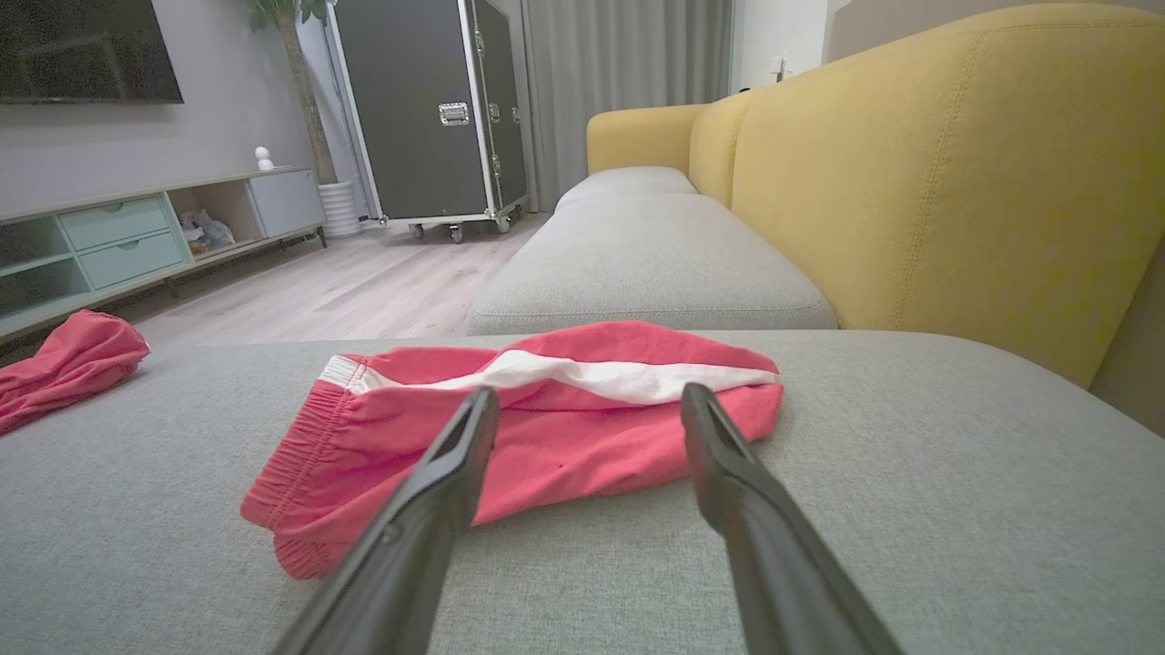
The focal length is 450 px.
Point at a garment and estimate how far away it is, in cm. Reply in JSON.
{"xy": [588, 439], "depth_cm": 25.4}
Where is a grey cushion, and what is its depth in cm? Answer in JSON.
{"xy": [649, 257], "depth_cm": 75.7}
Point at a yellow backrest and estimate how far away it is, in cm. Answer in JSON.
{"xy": [948, 178], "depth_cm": 48.7}
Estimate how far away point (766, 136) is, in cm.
112.0
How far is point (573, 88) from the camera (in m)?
3.272
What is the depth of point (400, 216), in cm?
268.0
